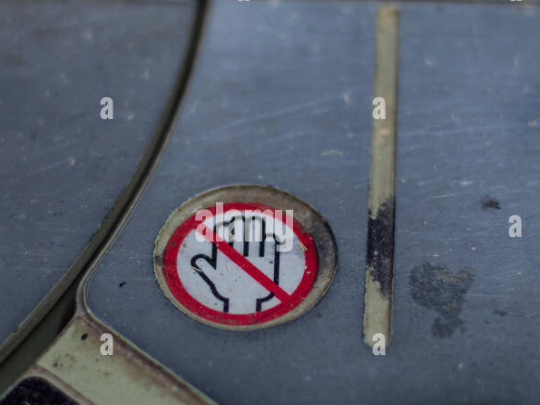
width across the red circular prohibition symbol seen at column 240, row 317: 2.3 centimetres
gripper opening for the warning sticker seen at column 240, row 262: 2.7 centimetres
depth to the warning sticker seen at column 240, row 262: 32.6 centimetres
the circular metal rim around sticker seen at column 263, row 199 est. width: 2.8 centimetres
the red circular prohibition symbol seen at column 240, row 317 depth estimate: 32.0 centimetres
